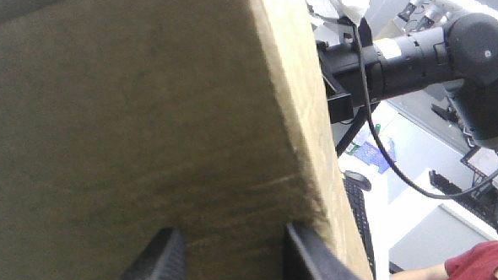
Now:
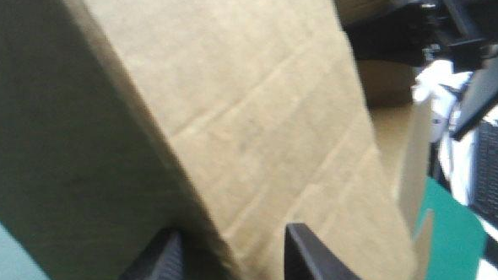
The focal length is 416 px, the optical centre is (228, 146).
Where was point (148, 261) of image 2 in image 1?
on the gripper
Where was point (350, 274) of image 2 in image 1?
on the gripper
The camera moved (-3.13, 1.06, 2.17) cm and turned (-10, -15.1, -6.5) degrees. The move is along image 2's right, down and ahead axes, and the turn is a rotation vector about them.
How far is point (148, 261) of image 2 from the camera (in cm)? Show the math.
Same point in image 1: it moves with the camera, so can't triangulate
Estimated depth ≈ 9.5 cm
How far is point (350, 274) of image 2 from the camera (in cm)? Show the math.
Same point in image 1: it moves with the camera, so can't triangulate
Estimated depth ≈ 8.7 cm
